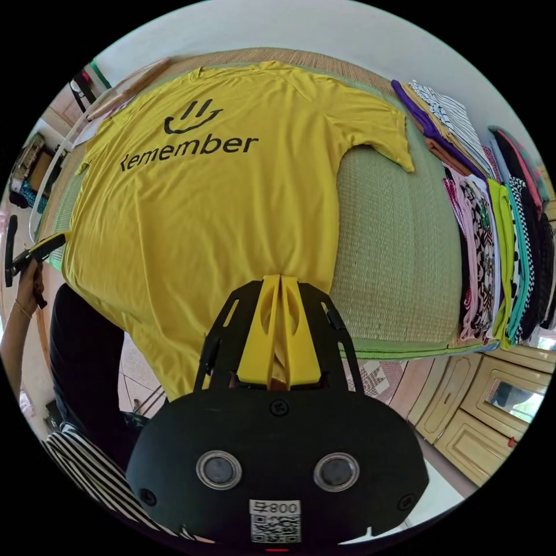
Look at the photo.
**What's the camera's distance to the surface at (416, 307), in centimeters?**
22.0 centimeters.

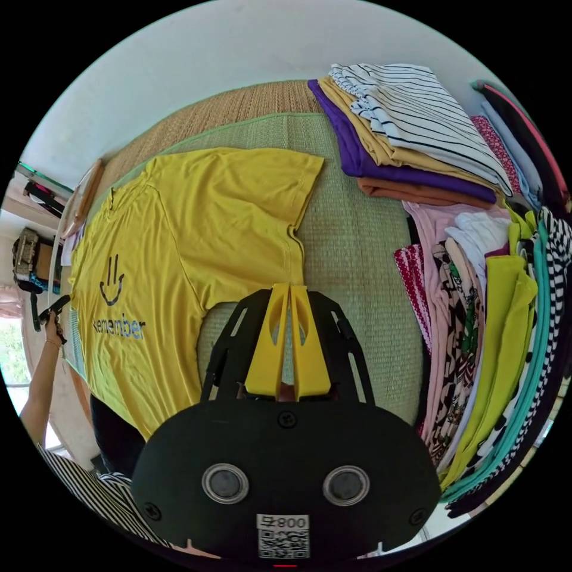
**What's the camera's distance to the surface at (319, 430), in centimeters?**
4.1 centimeters.

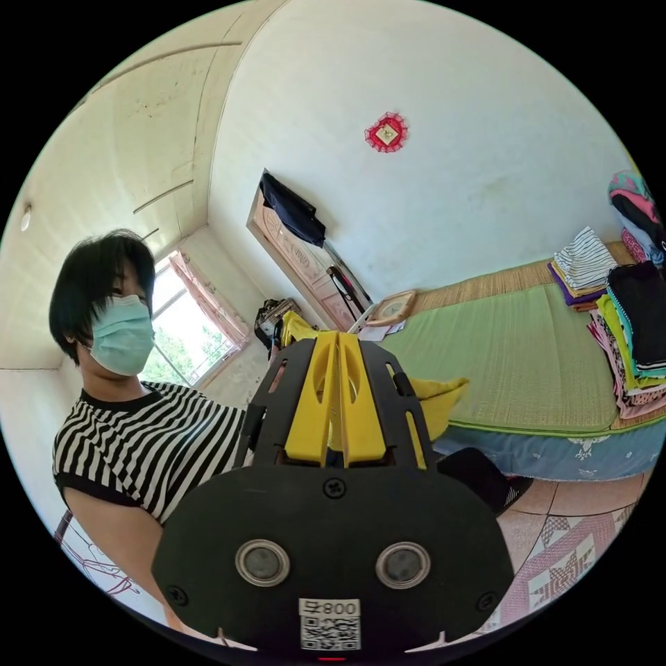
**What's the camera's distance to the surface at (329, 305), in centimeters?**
265.5 centimeters.

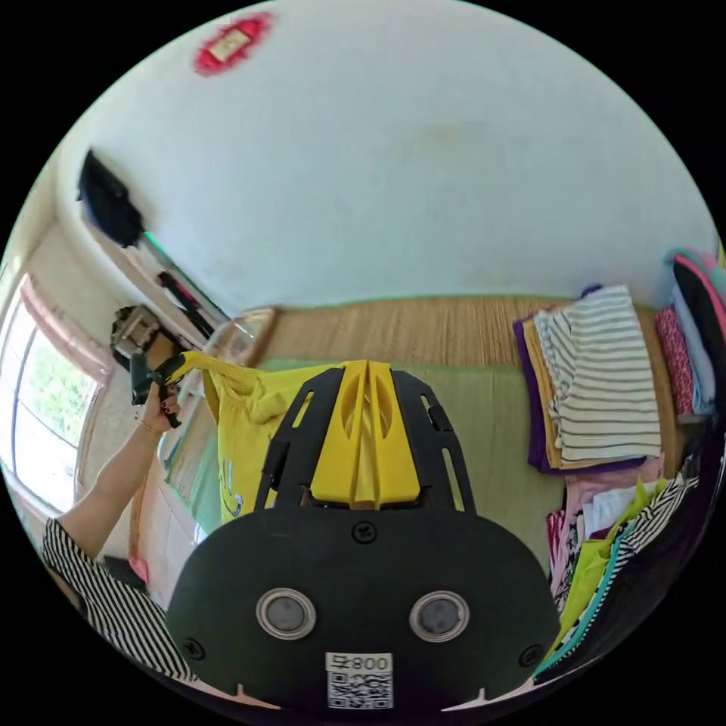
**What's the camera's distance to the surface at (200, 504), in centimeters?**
61.2 centimeters.

